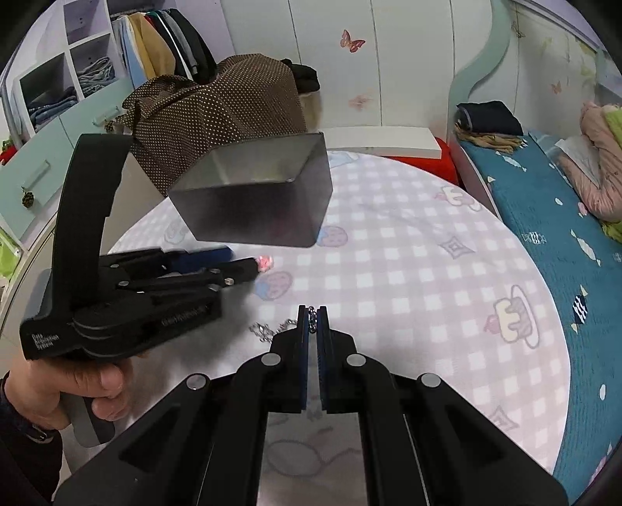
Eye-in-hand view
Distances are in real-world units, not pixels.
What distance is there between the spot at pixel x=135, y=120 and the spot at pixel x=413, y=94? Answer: 127.5 cm
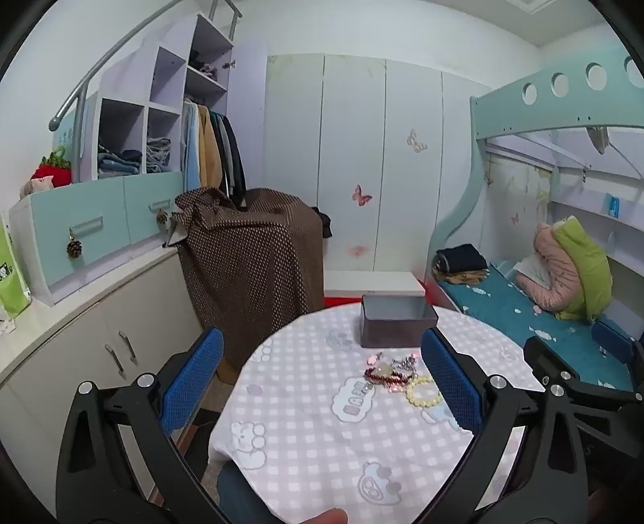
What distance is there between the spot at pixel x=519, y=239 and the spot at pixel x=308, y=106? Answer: 183.3 cm
